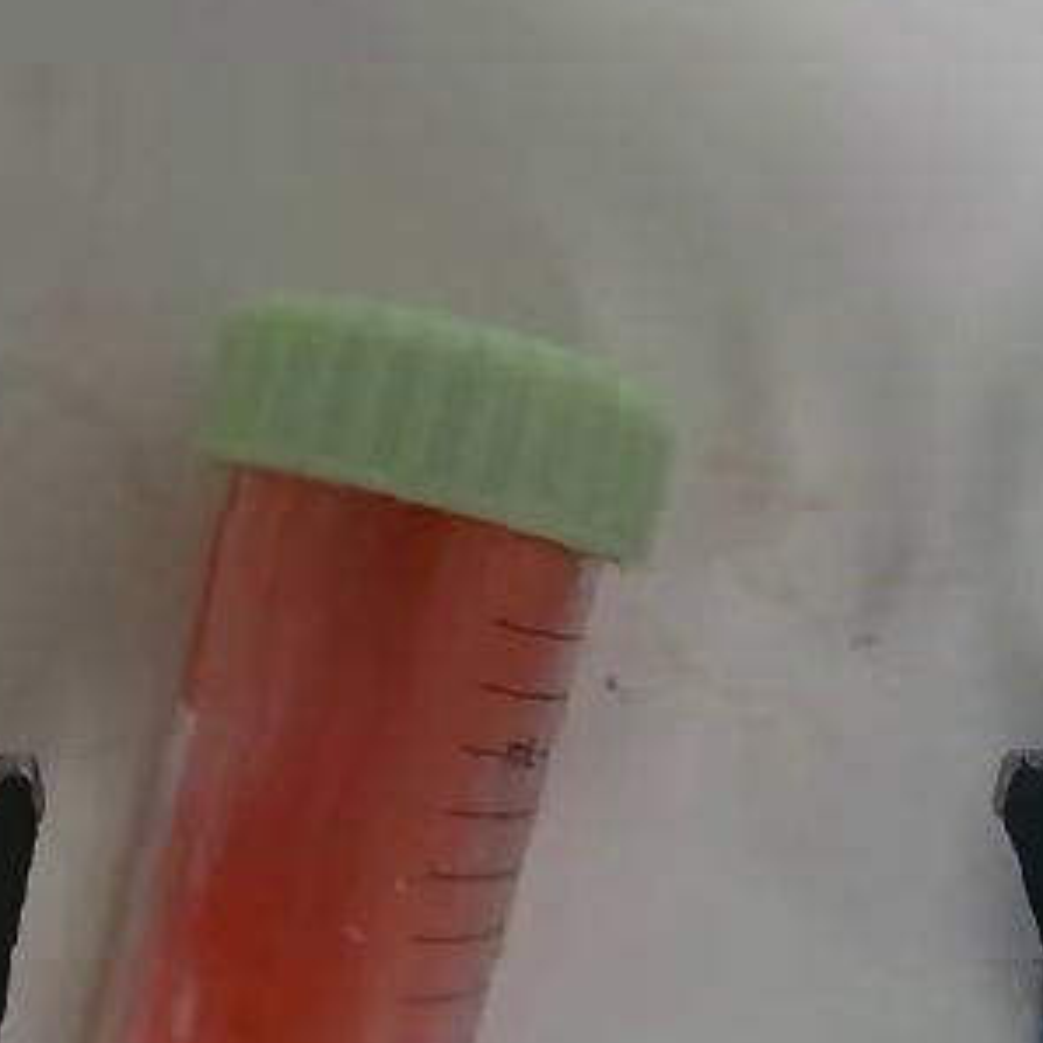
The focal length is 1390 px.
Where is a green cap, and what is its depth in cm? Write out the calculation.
Pixel: (400, 400)
Edges: (421, 503), (467, 323)
Apparent size = √((467 - 421)² + (503 - 323)²) = 186 px
Physical size ≈ 1.2 cm
Depth = focal length · physical size / apparent size = 1390 · 1.2 / 186 = 9.0 cm
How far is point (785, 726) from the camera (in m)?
0.119
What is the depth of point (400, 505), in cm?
9.0
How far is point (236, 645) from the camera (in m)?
0.096
